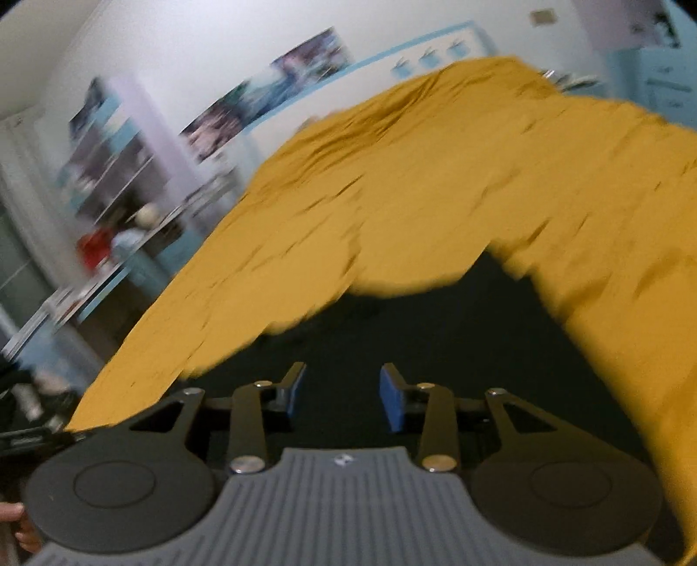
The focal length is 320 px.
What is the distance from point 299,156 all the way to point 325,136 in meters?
0.161

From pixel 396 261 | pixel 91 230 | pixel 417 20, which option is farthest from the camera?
pixel 91 230

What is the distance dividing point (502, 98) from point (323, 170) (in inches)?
32.63

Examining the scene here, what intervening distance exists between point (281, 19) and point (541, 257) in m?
2.006

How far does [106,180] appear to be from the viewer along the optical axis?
1.965m

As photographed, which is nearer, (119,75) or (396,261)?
(396,261)

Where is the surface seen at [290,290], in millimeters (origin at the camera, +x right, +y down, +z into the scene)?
(-102, -8, 564)

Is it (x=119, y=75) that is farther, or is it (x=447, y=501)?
(x=119, y=75)

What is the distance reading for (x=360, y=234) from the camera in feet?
1.957

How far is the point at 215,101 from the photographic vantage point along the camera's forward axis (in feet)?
5.702

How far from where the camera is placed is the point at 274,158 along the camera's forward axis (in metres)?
1.580

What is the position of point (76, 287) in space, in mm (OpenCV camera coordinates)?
(-2275, -60, 2016)

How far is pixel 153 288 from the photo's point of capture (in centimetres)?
139.4

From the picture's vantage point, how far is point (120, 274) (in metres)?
1.886

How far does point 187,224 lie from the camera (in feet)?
6.050

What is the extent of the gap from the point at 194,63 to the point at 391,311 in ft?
7.386

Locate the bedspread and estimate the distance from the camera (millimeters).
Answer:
(436, 174), 657 millimeters

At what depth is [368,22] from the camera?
1340 mm
